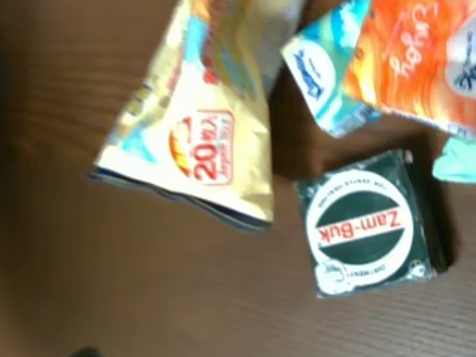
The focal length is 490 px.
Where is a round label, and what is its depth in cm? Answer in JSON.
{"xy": [360, 220], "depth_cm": 23.6}
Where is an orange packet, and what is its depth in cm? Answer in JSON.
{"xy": [455, 48], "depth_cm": 17.8}
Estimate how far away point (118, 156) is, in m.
0.279
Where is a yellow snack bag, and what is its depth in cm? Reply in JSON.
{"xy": [187, 148], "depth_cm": 23.8}
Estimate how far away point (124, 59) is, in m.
0.363
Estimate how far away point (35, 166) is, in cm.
42.0
